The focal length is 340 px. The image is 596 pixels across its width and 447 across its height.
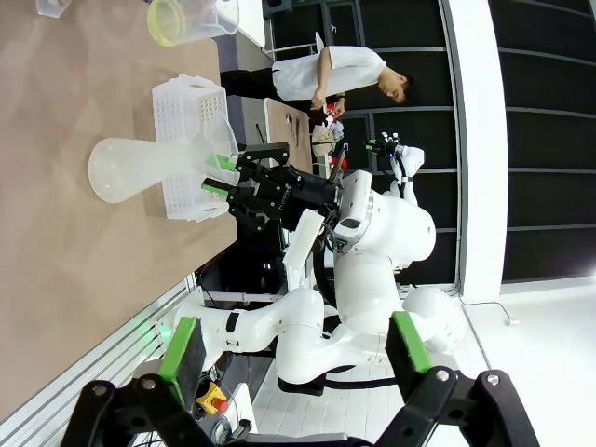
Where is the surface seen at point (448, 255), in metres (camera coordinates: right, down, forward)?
(2.348, 0.407, 4.857)

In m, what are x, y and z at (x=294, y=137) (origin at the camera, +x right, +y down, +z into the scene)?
(-0.013, -0.641, 2.296)

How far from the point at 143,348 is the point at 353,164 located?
456.0 centimetres

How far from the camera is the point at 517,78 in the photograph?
12.638ft

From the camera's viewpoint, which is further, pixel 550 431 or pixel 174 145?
pixel 550 431

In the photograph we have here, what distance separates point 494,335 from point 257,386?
2918mm

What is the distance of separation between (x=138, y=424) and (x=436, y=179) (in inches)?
203.07

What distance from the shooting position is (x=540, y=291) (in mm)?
4220

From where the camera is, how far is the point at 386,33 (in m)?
4.356

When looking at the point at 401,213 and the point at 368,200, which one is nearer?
the point at 368,200

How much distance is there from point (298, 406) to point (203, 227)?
9.246ft

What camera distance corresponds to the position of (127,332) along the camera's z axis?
0.675m

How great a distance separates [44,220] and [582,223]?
20.345 ft

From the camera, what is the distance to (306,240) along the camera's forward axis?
1.243 feet

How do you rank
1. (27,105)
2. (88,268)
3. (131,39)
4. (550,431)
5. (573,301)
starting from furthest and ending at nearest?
(573,301), (550,431), (131,39), (88,268), (27,105)

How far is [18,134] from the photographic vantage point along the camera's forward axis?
0.304 meters

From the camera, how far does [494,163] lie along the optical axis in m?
4.175

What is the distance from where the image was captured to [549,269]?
4.363 meters

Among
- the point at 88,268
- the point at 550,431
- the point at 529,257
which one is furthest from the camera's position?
the point at 529,257

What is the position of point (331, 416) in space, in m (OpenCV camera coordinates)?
(0.330, 1.746, 2.803)

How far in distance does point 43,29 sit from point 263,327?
0.779m

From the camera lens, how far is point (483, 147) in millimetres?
4164
